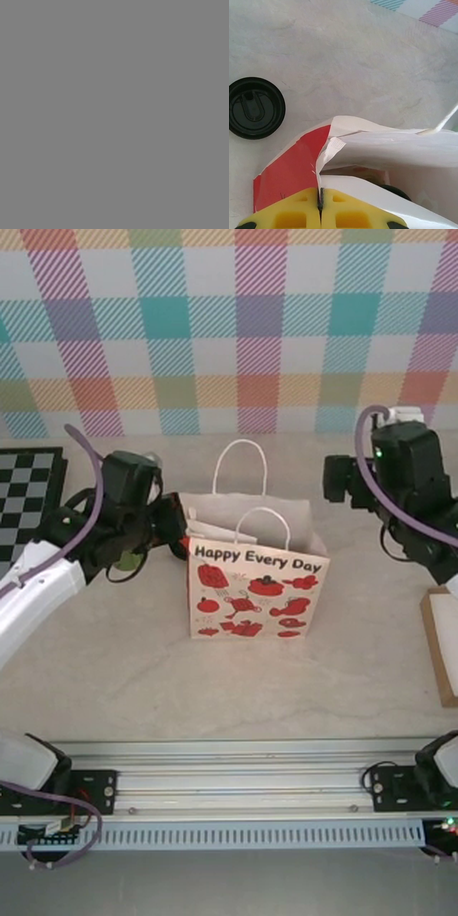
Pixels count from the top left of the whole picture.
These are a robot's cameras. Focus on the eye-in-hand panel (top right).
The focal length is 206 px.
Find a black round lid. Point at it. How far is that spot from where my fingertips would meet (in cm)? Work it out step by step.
Where the fingertips would meet: pixel (321, 200), depth ≈ 9.3 cm
Black round lid: pixel (253, 107), depth ≈ 30.9 cm
Forward = object depth - fingertip depth = 30.9 - 9.3 = 21.6 cm
Right of the fingertips ≈ -10.1 cm
Down from the fingertips ≈ -5.8 cm
Distance = √(forward² + right² + down²) = √(21.6² + (-10.1)² + (-5.8)²) = 24.5 cm
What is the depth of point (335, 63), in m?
0.419
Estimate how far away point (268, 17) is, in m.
0.378
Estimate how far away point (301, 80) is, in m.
0.377
